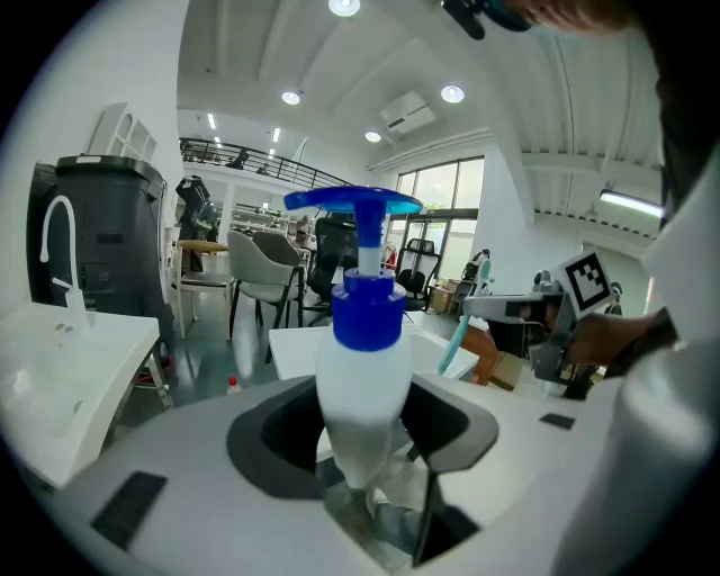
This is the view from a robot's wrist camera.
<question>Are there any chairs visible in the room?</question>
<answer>Yes, there are.</answer>
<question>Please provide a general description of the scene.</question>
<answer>The photograph shows a wide, fisheye view of a spacious indoor room with white walls, chairs and an upper level with a railing. In the foreground, a pale bottle with a blue pump top stands between the dark-edged jaws of a gripper. A white basin with a curved tap is on the left, and another device bearing a black-and-white marker is on the right.</answer>
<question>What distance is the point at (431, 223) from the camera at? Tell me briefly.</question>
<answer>Around 4.91 m.</answer>
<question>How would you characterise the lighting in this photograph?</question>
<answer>Bright and fairly even.</answer>
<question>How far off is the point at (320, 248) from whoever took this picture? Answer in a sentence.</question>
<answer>The camera is 1.39 m from the point at (320, 248).</answer>
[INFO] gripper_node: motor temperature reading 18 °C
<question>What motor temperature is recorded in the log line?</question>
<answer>The recorded motor temperature is 18 °C.</answer>
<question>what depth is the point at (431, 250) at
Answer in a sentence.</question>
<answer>It's 1.86 m away.</answer>
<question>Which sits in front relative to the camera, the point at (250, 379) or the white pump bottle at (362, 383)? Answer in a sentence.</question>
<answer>The white pump bottle at (362, 383) is closer.</answer>
